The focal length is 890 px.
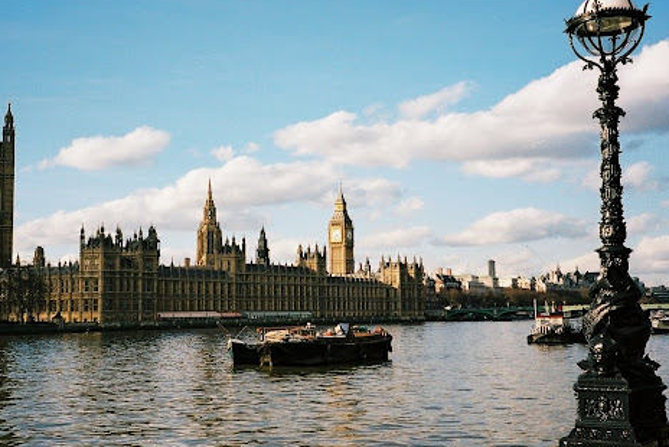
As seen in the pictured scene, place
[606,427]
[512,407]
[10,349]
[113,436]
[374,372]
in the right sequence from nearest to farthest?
[606,427] < [113,436] < [512,407] < [374,372] < [10,349]

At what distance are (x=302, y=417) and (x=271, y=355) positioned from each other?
25013mm

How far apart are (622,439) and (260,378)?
4097 centimetres

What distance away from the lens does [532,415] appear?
3149 centimetres

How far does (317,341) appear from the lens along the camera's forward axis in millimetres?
58062

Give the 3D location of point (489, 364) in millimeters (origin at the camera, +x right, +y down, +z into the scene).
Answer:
(10414, 9476, 60833)

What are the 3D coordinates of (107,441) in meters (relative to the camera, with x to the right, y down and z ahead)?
(-6.56, 6.31, 25.48)

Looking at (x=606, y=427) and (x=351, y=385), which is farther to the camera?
(x=351, y=385)

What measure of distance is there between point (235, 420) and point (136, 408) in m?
5.33

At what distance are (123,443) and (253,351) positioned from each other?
32.2 m

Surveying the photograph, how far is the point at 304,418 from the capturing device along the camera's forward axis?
30.8 m

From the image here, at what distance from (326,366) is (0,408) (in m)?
27.8

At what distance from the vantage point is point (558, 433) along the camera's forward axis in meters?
27.0

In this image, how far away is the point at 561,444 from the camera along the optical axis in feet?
28.6

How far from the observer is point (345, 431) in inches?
1085

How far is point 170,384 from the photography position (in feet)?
144

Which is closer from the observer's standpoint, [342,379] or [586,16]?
[586,16]

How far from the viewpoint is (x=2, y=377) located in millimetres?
46389

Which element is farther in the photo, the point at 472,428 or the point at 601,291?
the point at 472,428

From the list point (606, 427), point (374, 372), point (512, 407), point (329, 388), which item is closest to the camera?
point (606, 427)

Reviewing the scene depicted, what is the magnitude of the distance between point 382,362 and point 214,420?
32.3 metres

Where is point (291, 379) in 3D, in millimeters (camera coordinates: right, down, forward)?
(-2284, 8352, 47586)

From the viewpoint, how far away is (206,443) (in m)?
25.3
